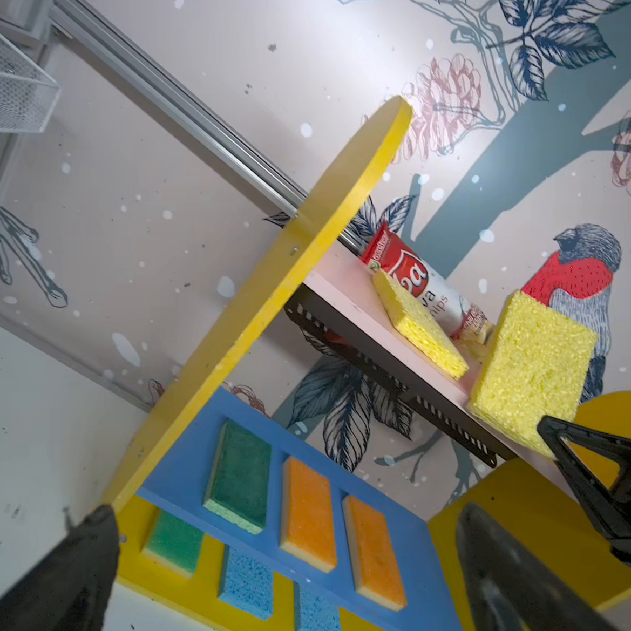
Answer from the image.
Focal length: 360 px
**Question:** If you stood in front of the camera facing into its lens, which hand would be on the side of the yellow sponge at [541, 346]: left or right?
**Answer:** left

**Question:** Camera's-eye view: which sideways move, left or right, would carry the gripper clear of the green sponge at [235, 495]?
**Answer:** right

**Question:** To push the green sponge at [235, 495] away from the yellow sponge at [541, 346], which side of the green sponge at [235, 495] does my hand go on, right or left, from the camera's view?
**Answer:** right

